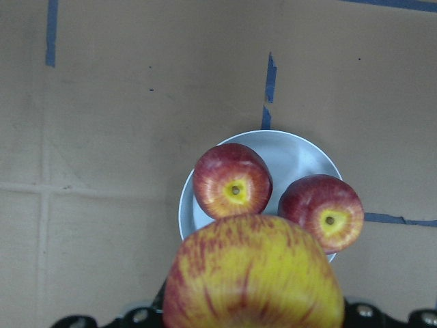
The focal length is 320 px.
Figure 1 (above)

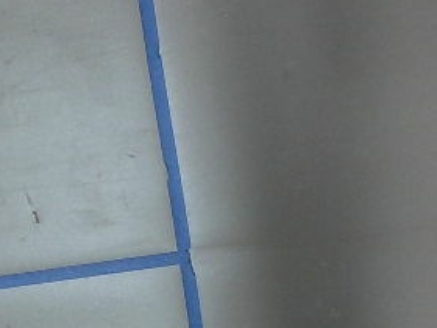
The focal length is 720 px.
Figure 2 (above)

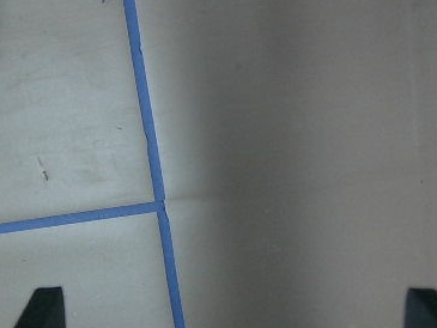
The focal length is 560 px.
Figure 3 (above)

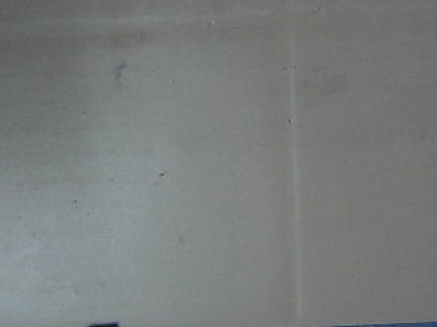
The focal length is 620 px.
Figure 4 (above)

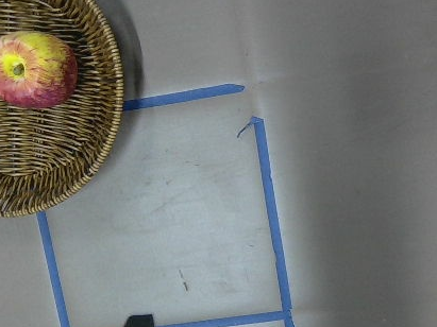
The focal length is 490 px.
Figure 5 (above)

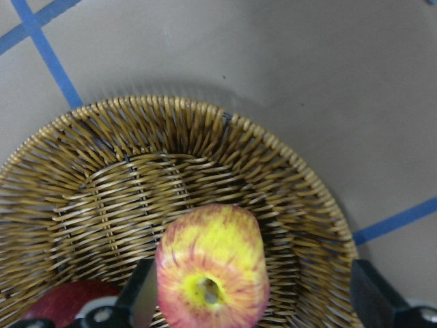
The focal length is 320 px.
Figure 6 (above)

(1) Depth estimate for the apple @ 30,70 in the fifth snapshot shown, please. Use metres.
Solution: 0.425
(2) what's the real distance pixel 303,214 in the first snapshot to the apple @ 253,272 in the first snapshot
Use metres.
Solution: 0.197
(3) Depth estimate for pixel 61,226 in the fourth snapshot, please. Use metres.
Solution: 0.463
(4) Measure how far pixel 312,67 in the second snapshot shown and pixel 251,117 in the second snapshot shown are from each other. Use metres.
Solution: 0.052
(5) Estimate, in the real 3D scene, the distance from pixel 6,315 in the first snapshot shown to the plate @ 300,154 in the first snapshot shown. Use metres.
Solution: 0.381
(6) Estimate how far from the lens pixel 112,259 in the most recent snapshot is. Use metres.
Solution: 0.229
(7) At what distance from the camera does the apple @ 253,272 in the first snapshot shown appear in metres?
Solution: 0.101
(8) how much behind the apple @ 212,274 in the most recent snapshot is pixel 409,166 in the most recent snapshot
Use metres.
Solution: 0.052
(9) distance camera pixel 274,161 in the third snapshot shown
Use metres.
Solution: 0.504
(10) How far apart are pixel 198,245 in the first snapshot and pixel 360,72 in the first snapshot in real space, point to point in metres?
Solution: 0.308
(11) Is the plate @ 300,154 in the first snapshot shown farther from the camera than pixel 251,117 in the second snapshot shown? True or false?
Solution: false
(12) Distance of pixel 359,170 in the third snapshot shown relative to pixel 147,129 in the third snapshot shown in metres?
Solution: 0.193
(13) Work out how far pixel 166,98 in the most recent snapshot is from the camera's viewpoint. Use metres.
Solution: 0.176
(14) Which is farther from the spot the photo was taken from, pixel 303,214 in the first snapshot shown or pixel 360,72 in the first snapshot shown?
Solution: pixel 360,72 in the first snapshot shown
